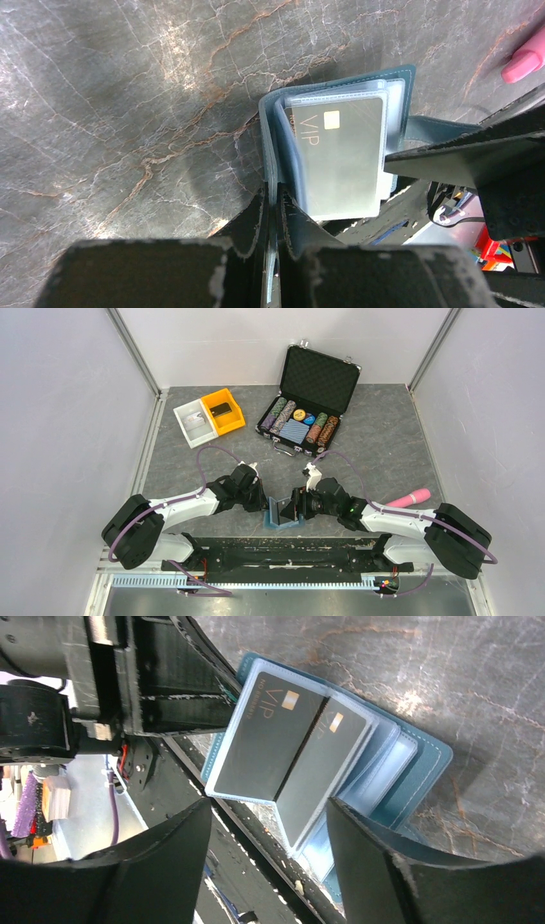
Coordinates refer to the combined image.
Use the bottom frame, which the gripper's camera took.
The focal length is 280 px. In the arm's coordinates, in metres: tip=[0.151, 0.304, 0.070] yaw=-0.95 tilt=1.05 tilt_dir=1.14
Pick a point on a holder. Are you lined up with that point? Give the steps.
Holder: at (425, 765)
Going straight down, the gripper lands at: (304, 797)
Gap right in the image: about 0.066 m
Gap up in the image: about 0.020 m
Image right, in the arm's axes = (cos(yaw), sin(yaw)) = (cos(-0.95), sin(-0.95)) = (0.582, -0.813)
Image up, in the arm's axes = (-sin(yaw), cos(yaw)) = (0.813, 0.582)
Move = gap right * image right + gap up * image up = 0.066 * (0.582, -0.813) + 0.020 * (0.813, 0.582) = (0.055, -0.042) m
New position = tip + move = (0.151, 0.304) + (0.055, -0.042) = (0.206, 0.262) m
Length of the move = sqrt(0.055^2 + (-0.042)^2) = 0.069 m
Lined up (within 0.02 m)? 0.069 >= 0.02, so no
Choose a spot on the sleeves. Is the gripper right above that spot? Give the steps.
Sleeves: at (265, 744)
Going straight down, the gripper lands at: (304, 797)
Gap right in the image: about -0.022 m
Gap up in the image: about 0.033 m
Image right, in the arm's axes = (cos(yaw), sin(yaw)) = (cos(-0.95), sin(-0.95)) = (0.582, -0.813)
Image up, in the arm's axes = (-sin(yaw), cos(yaw)) = (0.813, 0.582)
Move = gap right * image right + gap up * image up = -0.022 * (0.582, -0.813) + 0.033 * (0.813, 0.582) = (0.014, 0.037) m
New position = tip + move = (0.151, 0.304) + (0.014, 0.037) = (0.165, 0.341) m
Length of the move = sqrt(0.014^2 + 0.037^2) = 0.040 m
Lined up (within 0.02 m)? 0.040 >= 0.02, so no
